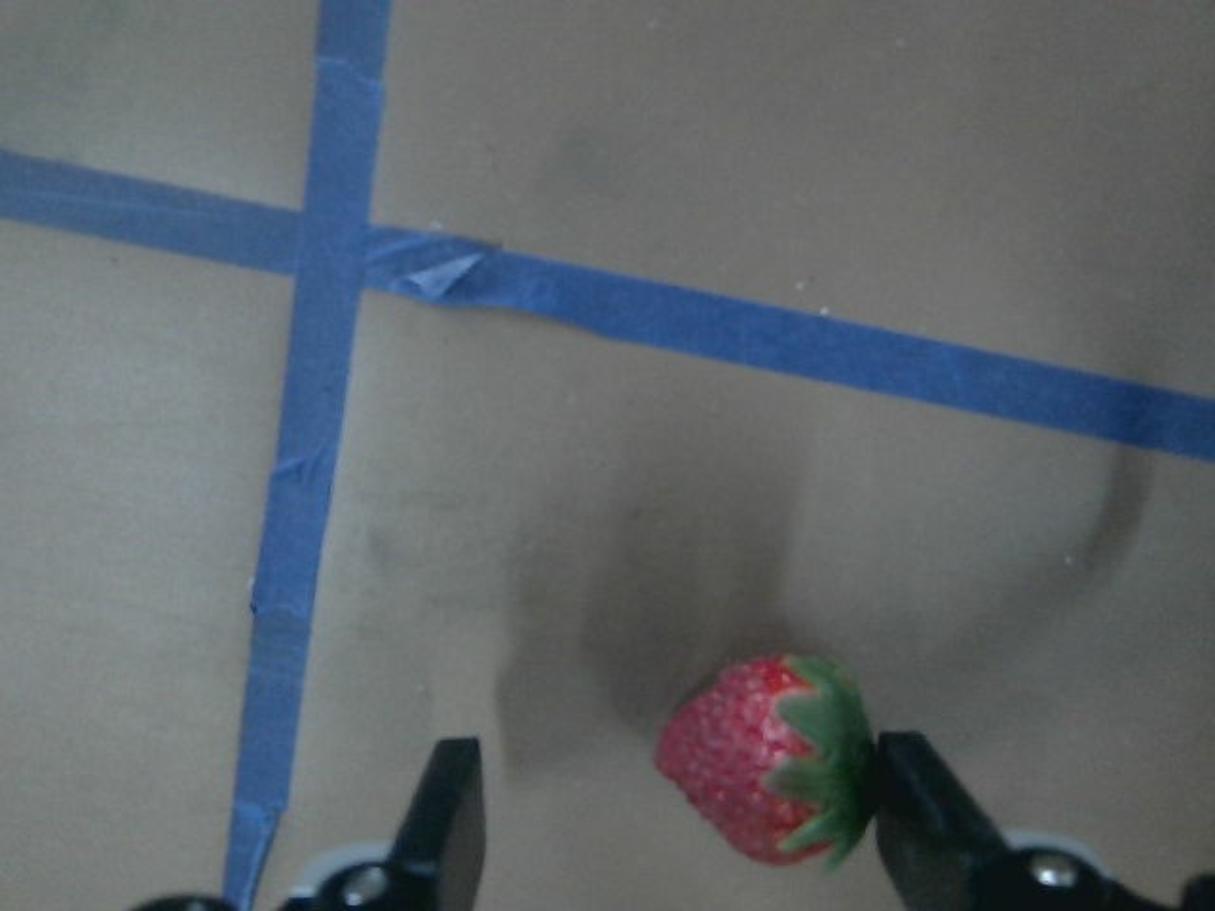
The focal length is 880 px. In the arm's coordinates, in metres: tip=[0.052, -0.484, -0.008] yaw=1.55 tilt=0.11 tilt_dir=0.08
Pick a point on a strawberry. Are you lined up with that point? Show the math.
Strawberry: pixel (769, 750)
Where the gripper would land: (676, 772)
Gap right in the image ≈ 0.012 m
Gap up in the image ≈ 0.021 m
Image right, in the arm's axes = (cos(yaw), sin(yaw)) = (cos(1.55), sin(1.55)) = (0.021, 1.000)
Image up, in the arm's axes = (-sin(yaw), cos(yaw)) = (-1.000, 0.021)
Move = gap right · image right + gap up · image up = 0.012 · (0.021, 1.000) + 0.021 · (-1.000, 0.021) = (-0.021, 0.012) m
Goal = tip + move = (0.052, -0.484) + (-0.021, 0.012) = (0.031, -0.472) m
Distance to move = √((-0.021)² + 0.012²) = 0.024 m
Lined up (within 0.02 m)? 0.024 ≥ 0.02, so no
